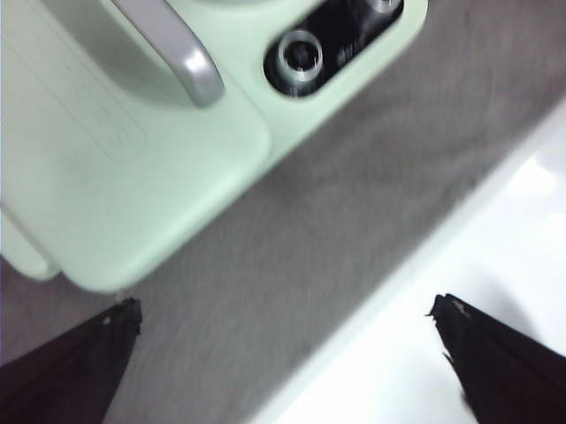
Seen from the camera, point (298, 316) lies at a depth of 358 mm.
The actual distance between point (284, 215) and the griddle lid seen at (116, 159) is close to 153 mm.
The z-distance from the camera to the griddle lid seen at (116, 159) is 257 mm.
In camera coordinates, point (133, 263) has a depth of 255 mm.
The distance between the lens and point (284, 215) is 361 mm.
